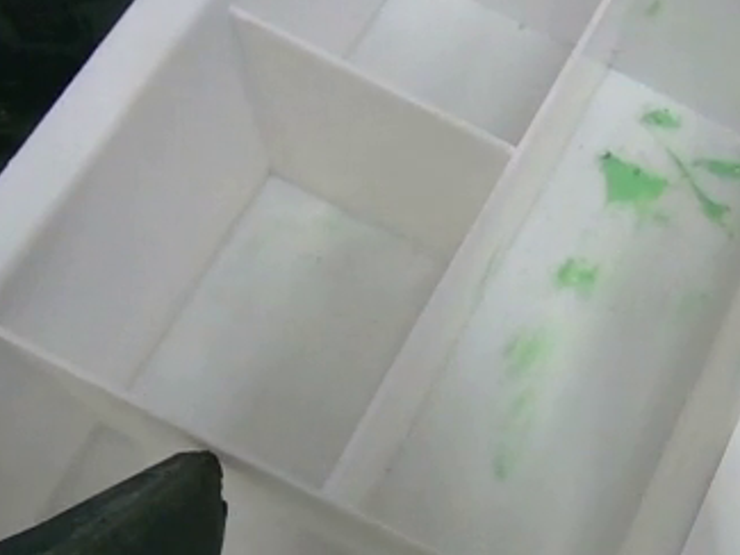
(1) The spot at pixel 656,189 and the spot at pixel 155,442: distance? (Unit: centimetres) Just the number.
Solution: 11.3
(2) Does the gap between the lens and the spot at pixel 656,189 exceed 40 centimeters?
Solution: no
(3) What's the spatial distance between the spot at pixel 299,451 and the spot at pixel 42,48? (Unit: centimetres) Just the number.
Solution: 28.5
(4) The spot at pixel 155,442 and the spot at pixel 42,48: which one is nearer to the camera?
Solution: spot at pixel 155,442
